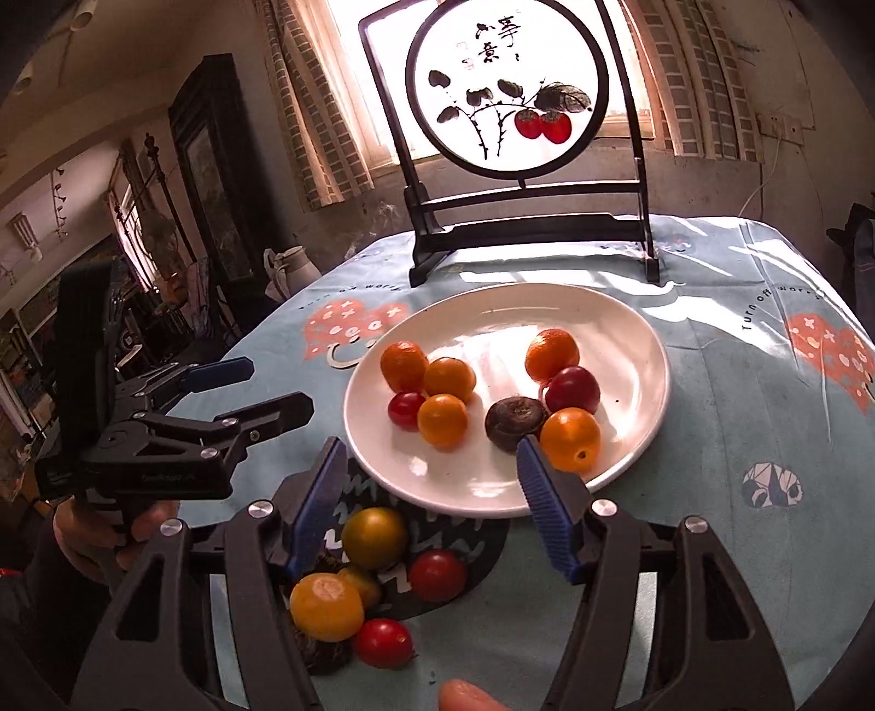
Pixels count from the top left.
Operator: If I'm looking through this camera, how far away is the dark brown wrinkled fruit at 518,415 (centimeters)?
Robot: about 20.8 centimeters
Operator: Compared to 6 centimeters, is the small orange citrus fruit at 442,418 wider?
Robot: no
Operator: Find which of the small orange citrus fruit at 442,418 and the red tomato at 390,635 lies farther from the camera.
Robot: the small orange citrus fruit
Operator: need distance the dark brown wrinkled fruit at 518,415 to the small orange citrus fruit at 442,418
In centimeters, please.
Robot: about 5.0 centimeters
